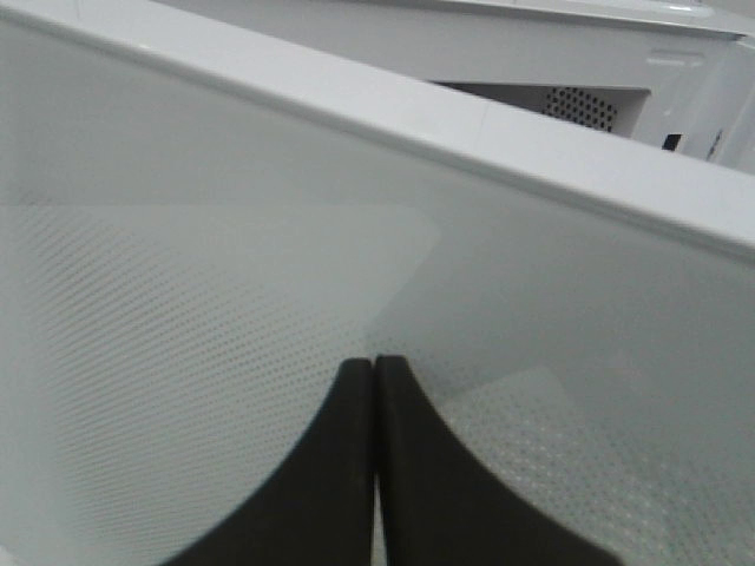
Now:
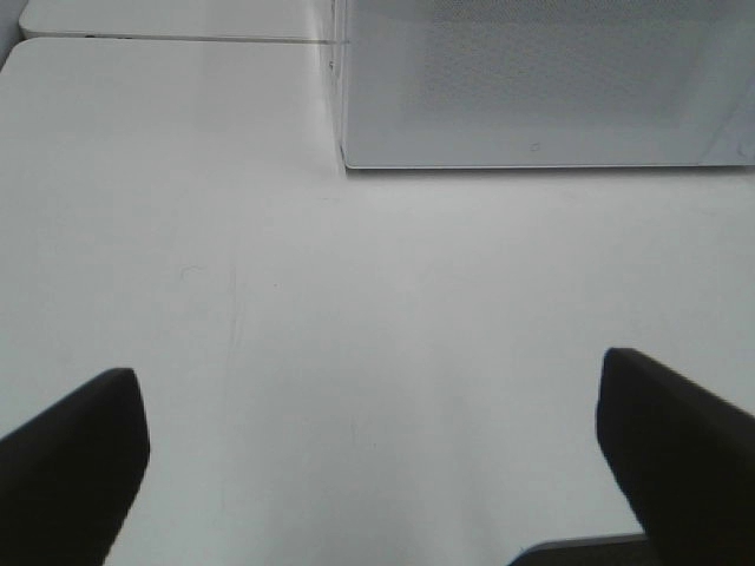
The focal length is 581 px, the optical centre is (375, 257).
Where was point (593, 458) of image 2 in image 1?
out of view
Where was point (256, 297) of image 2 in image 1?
out of view
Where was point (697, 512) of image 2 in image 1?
on the gripper
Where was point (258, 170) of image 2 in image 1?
out of view
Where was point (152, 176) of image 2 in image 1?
out of view
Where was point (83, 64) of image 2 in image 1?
out of view
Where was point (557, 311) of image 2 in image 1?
out of view
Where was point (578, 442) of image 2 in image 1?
out of view
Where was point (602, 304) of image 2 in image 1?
out of view
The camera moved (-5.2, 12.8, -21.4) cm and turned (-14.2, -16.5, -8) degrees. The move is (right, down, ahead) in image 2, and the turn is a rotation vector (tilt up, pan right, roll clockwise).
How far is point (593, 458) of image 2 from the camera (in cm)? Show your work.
Same point in image 1: out of view, so can't triangulate
Depth by eye ~ 39.7 cm
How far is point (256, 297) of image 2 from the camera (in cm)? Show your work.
Same point in image 1: out of view, so can't triangulate
Depth by eye ~ 46.0 cm
